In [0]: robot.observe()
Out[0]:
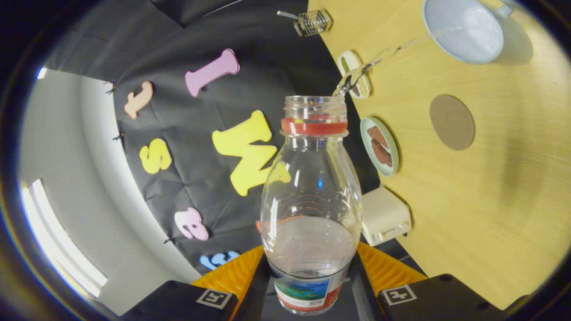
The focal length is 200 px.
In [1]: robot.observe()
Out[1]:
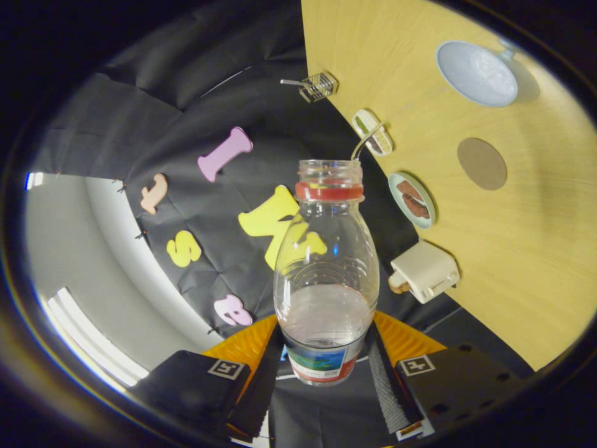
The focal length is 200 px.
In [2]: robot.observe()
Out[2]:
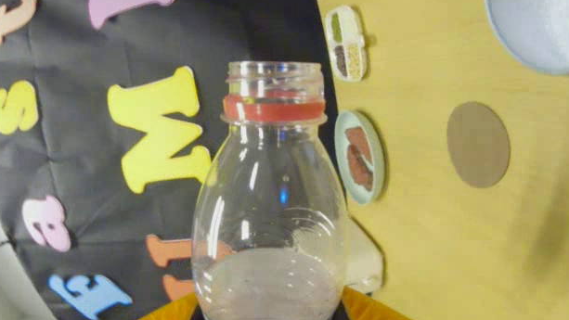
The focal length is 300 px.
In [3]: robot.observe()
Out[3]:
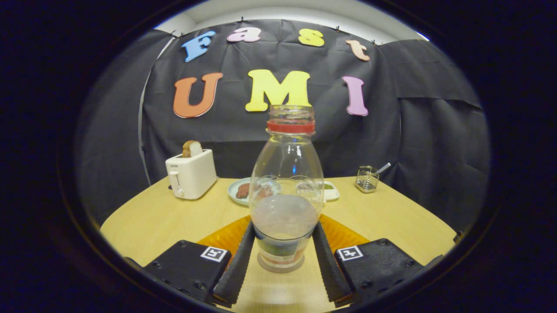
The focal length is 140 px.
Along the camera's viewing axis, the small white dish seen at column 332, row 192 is 0.491 m out.
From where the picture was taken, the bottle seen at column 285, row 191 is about 0.092 m away.
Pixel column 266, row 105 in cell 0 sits 0.818 m from the camera.
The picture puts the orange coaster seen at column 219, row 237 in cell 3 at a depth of 0.092 m.
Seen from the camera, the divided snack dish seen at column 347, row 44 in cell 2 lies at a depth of 0.560 m.
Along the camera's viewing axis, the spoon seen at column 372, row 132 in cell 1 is 0.516 m out.
